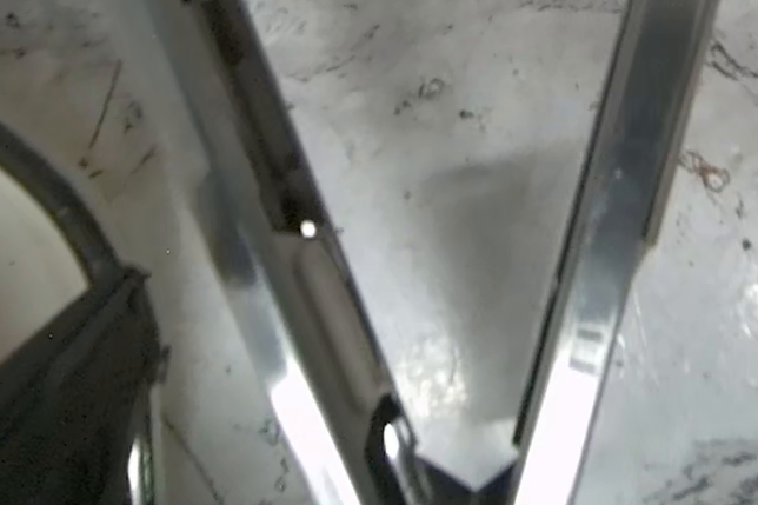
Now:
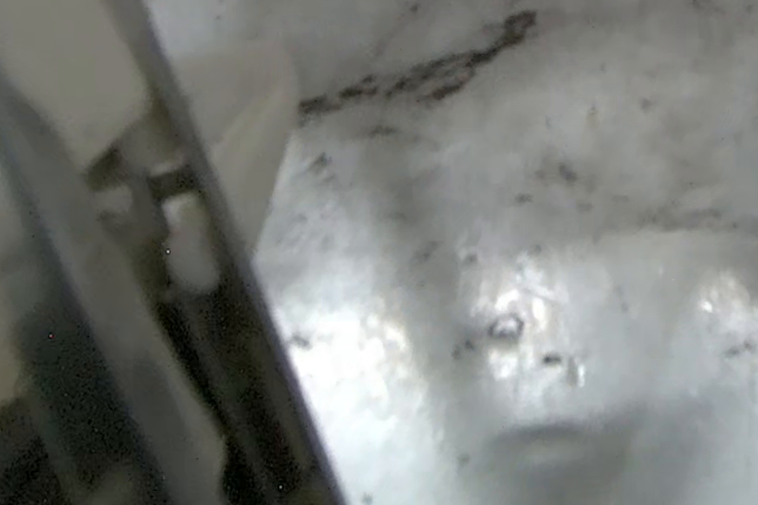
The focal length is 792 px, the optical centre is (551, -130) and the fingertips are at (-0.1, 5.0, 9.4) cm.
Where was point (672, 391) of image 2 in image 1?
[555, 136]
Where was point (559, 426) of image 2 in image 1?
[474, 166]
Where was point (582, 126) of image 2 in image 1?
out of view
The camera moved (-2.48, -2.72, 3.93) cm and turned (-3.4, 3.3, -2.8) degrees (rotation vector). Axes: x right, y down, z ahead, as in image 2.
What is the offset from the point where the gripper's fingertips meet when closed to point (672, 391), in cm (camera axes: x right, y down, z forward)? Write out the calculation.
Same point in image 1: (555, 136)
Lens distortion: small
Corrected for the turn = (555, 136) rotated by (3.4, -3.3, 2.8) degrees = (498, 84)
Disparity in y = 84 - 391 = -307 px
Pixels from centre = 84 - (-130) = 214 px
Depth = (focal length * move down - pixels from centre * move ahead) / disparity = (792 * (-2.72) - 214 * 3.93) / (-307) = (-2154.24 - 841.02) / (-307) = -2995.26 / (-307) = 9.8 cm
Right of the camera: about 1.5 cm
Down from the camera: about 6.0 cm
Offset = (right, down, depth) - fingertips = (1.5, 6.0, 9.8) - (-0.1, 5.0, 9.4) = (1.6, 1.0, 0.4) cm
Between the fingers? maybe
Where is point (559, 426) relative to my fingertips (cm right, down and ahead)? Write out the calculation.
Same point in image 1: (474, 166)
Lens distortion: small
Corrected for the turn = (474, 166) rotated by (3.4, -3.3, 2.8) degrees = (417, 110)
Disparity in y = 110 - 426 = -316 px
Pixels from centre = 110 - (-130) = 240 px
Depth = (focal length * move down - pixels from centre * move ahead) / disparity = (792 * (-2.72) - 240 * 3.93) / (-316) = (-2154.24 - 943.2) / (-316) = -3097.44 / (-316) = 9.8 cm
Right of the camera: about 0.1 cm
Down from the camera: about 6.5 cm
Offset = (right, down, depth) - fingertips = (0.1, 6.5, 9.8) - (-0.1, 5.0, 9.4) = (0.2, 1.5, 0.4) cm
Between the fingers? maybe
